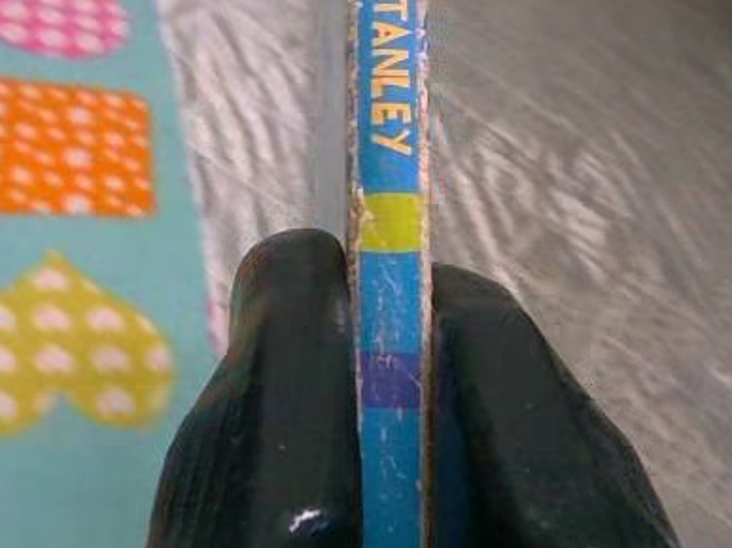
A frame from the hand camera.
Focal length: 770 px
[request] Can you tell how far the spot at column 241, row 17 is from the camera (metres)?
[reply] around 0.754 metres
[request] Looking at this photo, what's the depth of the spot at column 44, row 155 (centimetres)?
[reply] around 53.5 centimetres
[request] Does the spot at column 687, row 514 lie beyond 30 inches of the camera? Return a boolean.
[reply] false
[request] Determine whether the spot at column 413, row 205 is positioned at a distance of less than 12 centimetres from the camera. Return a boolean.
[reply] true
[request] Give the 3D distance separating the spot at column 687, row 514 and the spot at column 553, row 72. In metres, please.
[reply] around 0.572 metres
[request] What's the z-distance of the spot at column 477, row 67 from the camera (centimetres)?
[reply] around 88.3 centimetres
